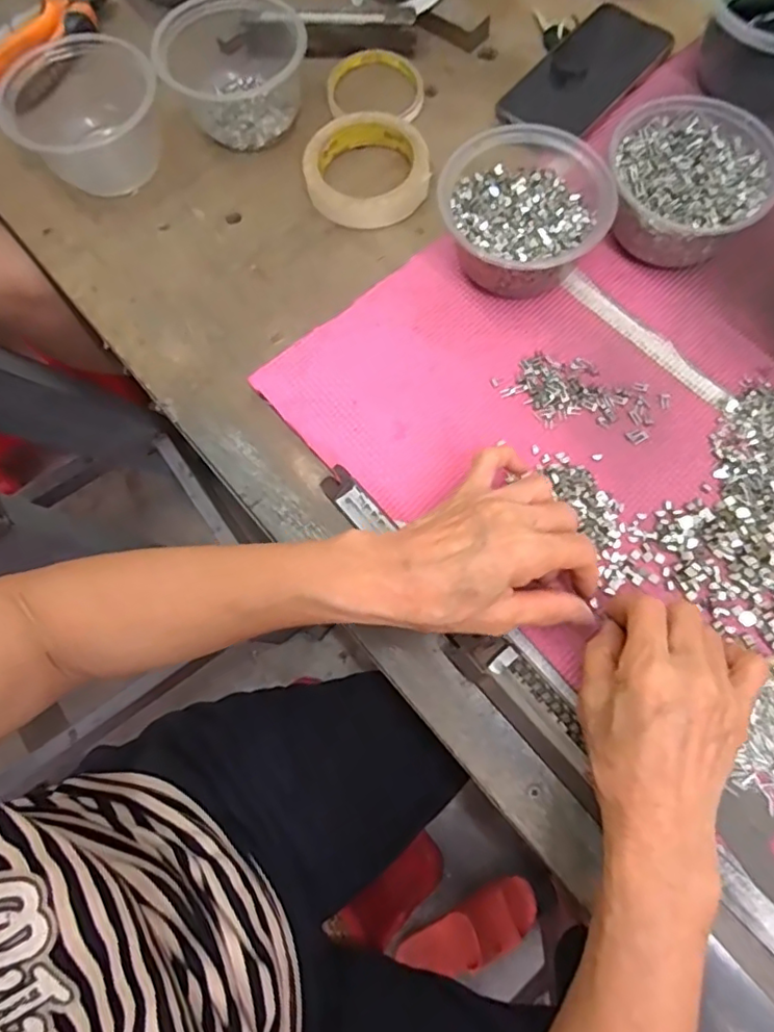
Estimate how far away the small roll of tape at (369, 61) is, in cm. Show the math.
Edge pixels: (326, 87), (423, 87)
Real size: about 8.5 cm
Size in pixels = 423 - 326 = 97 px
Focal length: about 590 px
Distance = focal length * real size / size in pixels = 590 * 8.5 / 97 = 51.7 cm
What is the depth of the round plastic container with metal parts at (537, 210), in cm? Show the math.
Edge pixels: (438, 205), (618, 205)
Real size: about 12.8 cm
Size in pixels = 618 - 438 = 180 px
Distance = focal length * real size / size in pixels = 590 * 12.8 / 180 = 42.0 cm
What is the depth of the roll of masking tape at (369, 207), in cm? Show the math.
Edge pixels: (302, 170), (431, 171)
Real size: about 10.3 cm
Size in pixels = sqrt((431 - 302)^2 + (171 - 170)^2) = 129 px
Distance = focal length * real size / size in pixels = 590 * 10.3 / 129 = 47.1 cm
